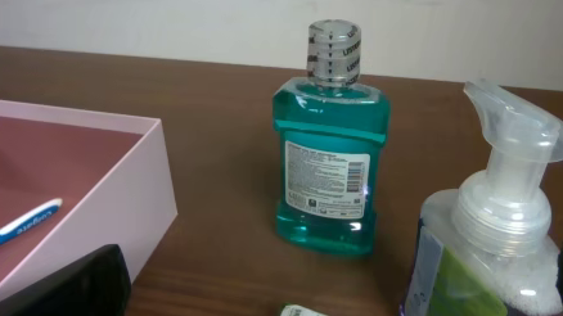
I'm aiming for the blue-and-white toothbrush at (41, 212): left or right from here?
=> Left
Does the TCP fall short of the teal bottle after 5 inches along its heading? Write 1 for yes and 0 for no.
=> 1
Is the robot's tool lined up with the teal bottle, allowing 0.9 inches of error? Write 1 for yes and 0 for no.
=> 0
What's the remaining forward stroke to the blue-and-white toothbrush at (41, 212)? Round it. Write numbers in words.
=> Eight inches
